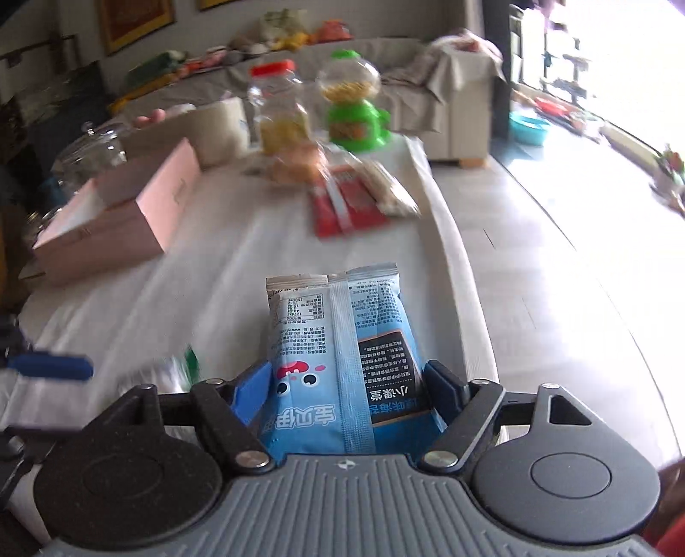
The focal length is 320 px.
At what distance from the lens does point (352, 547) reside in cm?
3.6

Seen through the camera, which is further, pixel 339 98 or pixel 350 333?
pixel 339 98

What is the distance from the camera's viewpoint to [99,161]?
0.60 meters

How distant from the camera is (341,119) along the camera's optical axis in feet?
1.31

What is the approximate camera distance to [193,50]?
1.62 m

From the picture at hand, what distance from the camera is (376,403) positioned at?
115 mm

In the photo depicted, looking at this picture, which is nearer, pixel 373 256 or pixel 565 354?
pixel 373 256

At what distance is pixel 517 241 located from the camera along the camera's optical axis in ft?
3.46

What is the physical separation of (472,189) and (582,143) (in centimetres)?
167.9

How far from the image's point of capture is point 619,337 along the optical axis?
69.8cm

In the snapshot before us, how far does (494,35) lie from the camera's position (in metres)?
1.29

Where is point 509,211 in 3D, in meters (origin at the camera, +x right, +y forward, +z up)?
(0.688, 1.202, 0.334)

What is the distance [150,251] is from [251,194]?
137 mm

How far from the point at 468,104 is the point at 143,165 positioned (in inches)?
57.34

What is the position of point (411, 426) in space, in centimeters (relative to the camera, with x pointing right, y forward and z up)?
(2.3, 10.7, -4.9)

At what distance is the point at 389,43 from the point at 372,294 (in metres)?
2.08

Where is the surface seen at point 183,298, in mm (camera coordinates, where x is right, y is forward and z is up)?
(-137, 243, -7)

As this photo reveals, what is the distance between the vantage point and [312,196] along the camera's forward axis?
0.33 metres

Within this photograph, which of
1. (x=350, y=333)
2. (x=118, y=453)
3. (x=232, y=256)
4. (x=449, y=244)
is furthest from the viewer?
(x=232, y=256)

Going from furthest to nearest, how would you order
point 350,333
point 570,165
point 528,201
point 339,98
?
point 570,165
point 528,201
point 339,98
point 350,333

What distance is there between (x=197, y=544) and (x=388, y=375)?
99 millimetres

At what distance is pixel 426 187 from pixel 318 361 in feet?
0.79
